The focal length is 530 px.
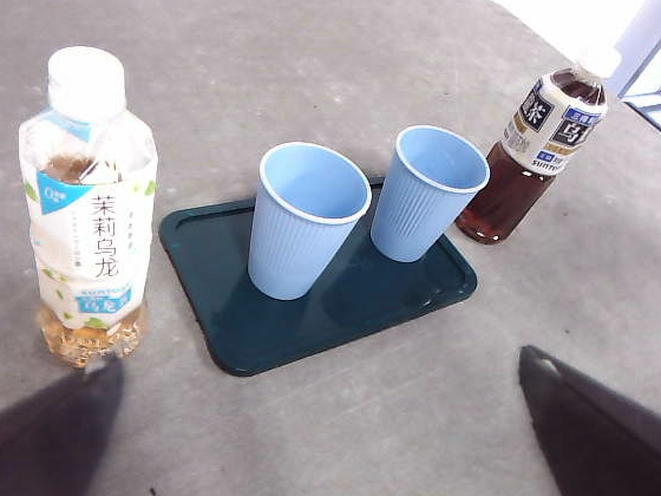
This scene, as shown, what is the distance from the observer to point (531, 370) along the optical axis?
115 millimetres

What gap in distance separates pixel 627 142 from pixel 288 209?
2.331ft

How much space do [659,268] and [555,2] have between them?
2.883 ft

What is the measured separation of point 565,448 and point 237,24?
2.423ft

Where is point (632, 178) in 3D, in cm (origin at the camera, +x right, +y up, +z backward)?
(43.0, 9.9, -77.4)

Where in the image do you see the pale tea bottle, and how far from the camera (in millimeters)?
(87, 204), 249 millimeters

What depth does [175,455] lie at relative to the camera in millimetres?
343

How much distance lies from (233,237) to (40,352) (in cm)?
17.5

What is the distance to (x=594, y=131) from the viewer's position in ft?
2.756

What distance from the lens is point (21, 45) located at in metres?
0.565

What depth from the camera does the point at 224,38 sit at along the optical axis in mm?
698

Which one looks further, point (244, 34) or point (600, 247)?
point (244, 34)

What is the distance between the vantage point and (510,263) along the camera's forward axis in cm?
56.9

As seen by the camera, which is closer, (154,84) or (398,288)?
(398,288)

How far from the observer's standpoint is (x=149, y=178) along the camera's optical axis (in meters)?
0.269

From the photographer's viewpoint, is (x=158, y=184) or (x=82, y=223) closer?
(x=82, y=223)

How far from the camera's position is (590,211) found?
0.683 meters

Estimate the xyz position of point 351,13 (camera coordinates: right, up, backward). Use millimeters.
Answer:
(34, 382, -867)
